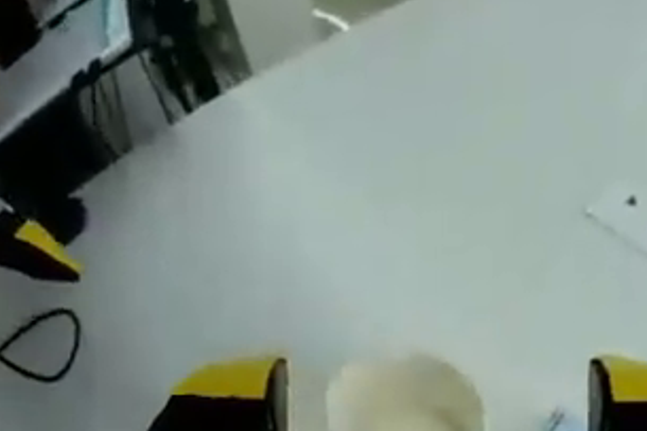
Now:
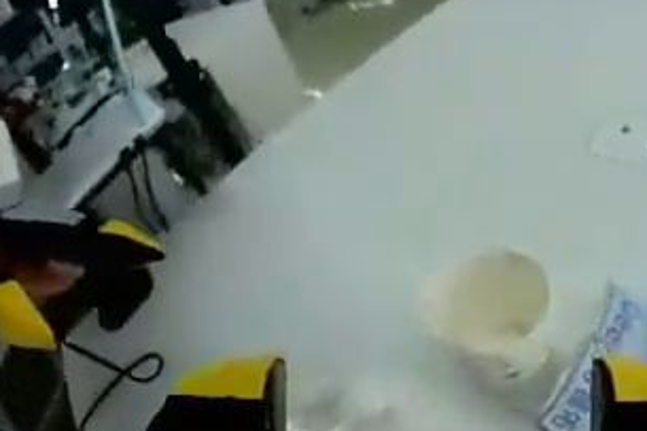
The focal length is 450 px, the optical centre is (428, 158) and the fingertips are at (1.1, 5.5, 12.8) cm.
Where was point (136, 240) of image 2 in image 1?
[46, 252]
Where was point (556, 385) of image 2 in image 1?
out of view
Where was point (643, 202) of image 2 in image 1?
[624, 304]
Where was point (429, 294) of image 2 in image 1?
[339, 391]
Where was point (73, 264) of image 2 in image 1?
out of view
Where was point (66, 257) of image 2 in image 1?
out of view
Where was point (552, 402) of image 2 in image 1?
out of view
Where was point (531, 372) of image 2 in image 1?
out of view
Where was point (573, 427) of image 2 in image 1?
out of view
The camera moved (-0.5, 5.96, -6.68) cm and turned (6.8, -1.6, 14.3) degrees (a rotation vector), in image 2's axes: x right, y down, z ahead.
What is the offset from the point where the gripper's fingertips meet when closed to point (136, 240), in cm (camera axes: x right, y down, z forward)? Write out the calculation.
Same point in image 1: (46, 252)
Lens distortion: too large to triangulate
Depth by eye ≈ 23.6 cm
Right of the camera ≈ -18.4 cm
Down from the camera ≈ 5.2 cm
From the fingertips = (right, down, depth) - fingertips = (-18.4, 5.2, 23.6) - (1.1, 5.5, 12.8) = (-19.5, -0.3, 10.8) cm
Would the fingertips close on that exact spot? no
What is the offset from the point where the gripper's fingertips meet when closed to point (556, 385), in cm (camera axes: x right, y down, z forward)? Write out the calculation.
Same point in image 1: out of view, so can't triangulate
Depth by eye ≈ 23.3 cm
Right of the camera ≈ 7.5 cm
Down from the camera ≈ 13.3 cm
From the fingertips = (right, down, depth) - fingertips = (7.5, 13.3, 23.3) - (1.1, 5.5, 12.8) = (6.4, 7.8, 10.5) cm
Would the fingertips close on that exact spot? no
